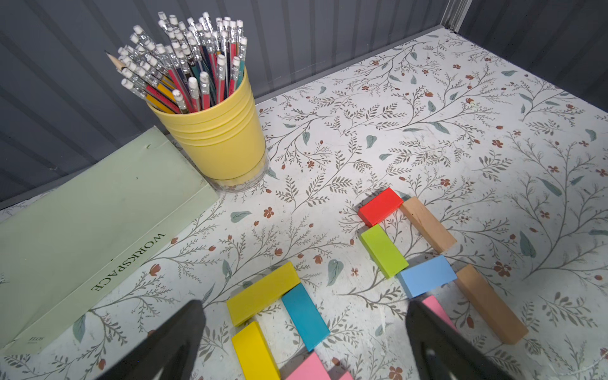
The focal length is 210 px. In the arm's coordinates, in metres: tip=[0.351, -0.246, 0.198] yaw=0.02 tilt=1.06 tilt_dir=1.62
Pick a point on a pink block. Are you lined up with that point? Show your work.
Pink block: pixel (309, 368)
Going straight down, the gripper lands at: (312, 329)
Offset right in the image ~ -0.004 m
Offset up in the image ~ -0.033 m
Image right, in the arm's axes = (cos(yaw), sin(yaw)) = (cos(0.02), sin(0.02)) = (1.000, 0.020)
Image up, in the arm's axes = (-sin(yaw), cos(yaw)) = (-0.020, 1.000)
Move = offset right * image right + offset up * image up = -0.004 * (1.000, 0.020) + (-0.033) * (-0.020, 1.000) = (-0.003, -0.033) m
Goal = tip + move = (0.351, -0.246) + (-0.003, -0.033) = (0.348, -0.279) m
Distance to move = sqrt((-0.003)**2 + (-0.033)**2) = 0.033 m
Lined up (within 0.02 m)? 0.033 >= 0.02, so no
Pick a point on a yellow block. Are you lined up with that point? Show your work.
Yellow block: pixel (269, 289)
Going straight down, the gripper lands at: (312, 329)
Offset right in the image ~ -0.051 m
Offset up in the image ~ 0.039 m
Image right, in the arm's axes = (cos(yaw), sin(yaw)) = (cos(0.02), sin(0.02)) = (1.000, 0.020)
Image up, in the arm's axes = (-sin(yaw), cos(yaw)) = (-0.020, 1.000)
Move = offset right * image right + offset up * image up = -0.051 * (1.000, 0.020) + 0.039 * (-0.020, 1.000) = (-0.052, 0.038) m
Goal = tip + move = (0.351, -0.246) + (-0.052, 0.038) = (0.299, -0.208) m
Distance to move = sqrt((-0.052)**2 + 0.038**2) = 0.064 m
Lined up (within 0.02 m)? 0.064 >= 0.02, so no
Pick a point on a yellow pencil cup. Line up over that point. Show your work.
Yellow pencil cup: pixel (218, 135)
Going straight down, the gripper lands at: (312, 329)
Offset right in the image ~ -0.100 m
Offset up in the image ~ 0.172 m
Image right, in the arm's axes = (cos(yaw), sin(yaw)) = (cos(0.02), sin(0.02)) = (1.000, 0.020)
Image up, in the arm's axes = (-sin(yaw), cos(yaw)) = (-0.020, 1.000)
Move = offset right * image right + offset up * image up = -0.100 * (1.000, 0.020) + 0.172 * (-0.020, 1.000) = (-0.103, 0.170) m
Goal = tip + move = (0.351, -0.246) + (-0.103, 0.170) = (0.248, -0.076) m
Distance to move = sqrt((-0.103)**2 + 0.170**2) = 0.199 m
Lined up before moving (within 0.02 m)? 0.199 >= 0.02, so no
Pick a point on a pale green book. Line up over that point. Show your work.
Pale green book: pixel (74, 243)
Going straight down, the gripper lands at: (312, 329)
Offset right in the image ~ -0.311 m
Offset up in the image ~ 0.091 m
Image right, in the arm's axes = (cos(yaw), sin(yaw)) = (cos(0.02), sin(0.02)) = (1.000, 0.020)
Image up, in the arm's axes = (-sin(yaw), cos(yaw)) = (-0.020, 1.000)
Move = offset right * image right + offset up * image up = -0.311 * (1.000, 0.020) + 0.091 * (-0.020, 1.000) = (-0.313, 0.085) m
Goal = tip + move = (0.351, -0.246) + (-0.313, 0.085) = (0.038, -0.161) m
Distance to move = sqrt((-0.313)**2 + 0.085**2) = 0.324 m
Lined up before moving (within 0.02 m)? 0.324 >= 0.02, so no
